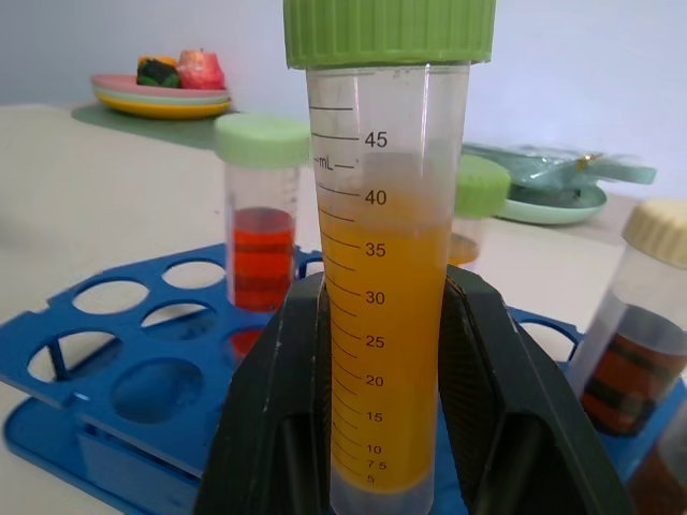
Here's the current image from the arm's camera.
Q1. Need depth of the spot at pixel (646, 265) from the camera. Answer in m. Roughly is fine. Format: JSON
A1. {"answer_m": 0.13}

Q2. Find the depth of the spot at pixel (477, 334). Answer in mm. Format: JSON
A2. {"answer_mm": 68}

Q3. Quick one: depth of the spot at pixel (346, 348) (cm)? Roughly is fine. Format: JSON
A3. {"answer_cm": 8}

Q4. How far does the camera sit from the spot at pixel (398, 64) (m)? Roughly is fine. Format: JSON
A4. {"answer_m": 0.06}

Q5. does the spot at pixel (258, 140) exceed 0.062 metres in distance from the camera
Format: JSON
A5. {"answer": true}

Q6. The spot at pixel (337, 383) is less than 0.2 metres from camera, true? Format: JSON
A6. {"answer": true}

